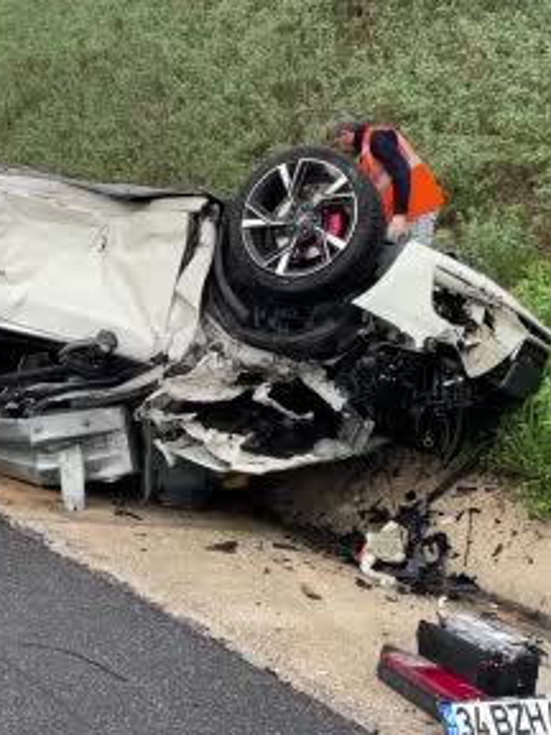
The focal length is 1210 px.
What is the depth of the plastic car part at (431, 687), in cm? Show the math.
Opposite edges: (385, 644), (466, 701)
Actual span ~ 31.5 cm
Apparent span = sqrt((466 - 385)**2 + (701 - 644)**2) = 99 px
Distance = focal length * actual span / apparent span = 1210 * 31.5 / 99 = 385.0 cm
